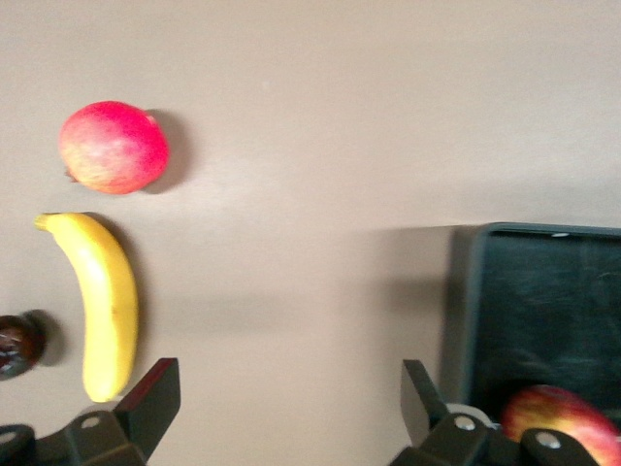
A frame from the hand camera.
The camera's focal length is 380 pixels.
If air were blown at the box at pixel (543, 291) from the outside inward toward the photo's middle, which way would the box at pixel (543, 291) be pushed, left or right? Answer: Left.
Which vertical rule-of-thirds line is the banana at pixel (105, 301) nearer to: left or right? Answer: Left.
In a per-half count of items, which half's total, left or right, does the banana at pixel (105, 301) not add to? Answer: Right.
